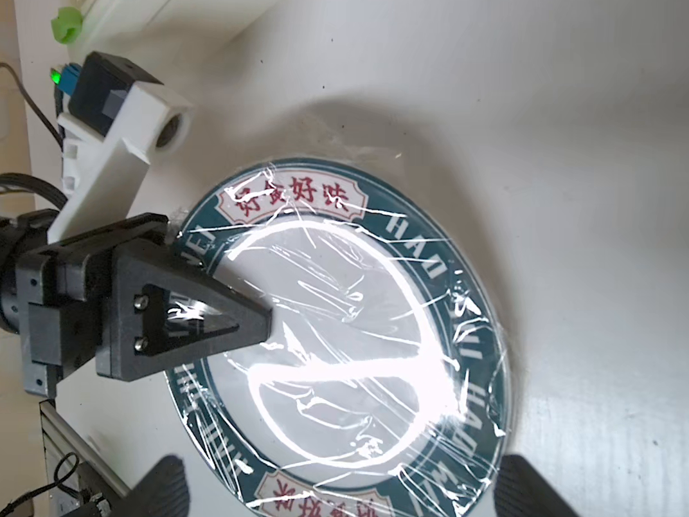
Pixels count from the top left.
In this image, the depth of the plastic wrap at pixel [346, 424] is roughly 215 millimeters.
Measured left/right from the fingertips, the plastic wrap at pixel [346, 424] sits 6 millimeters right.
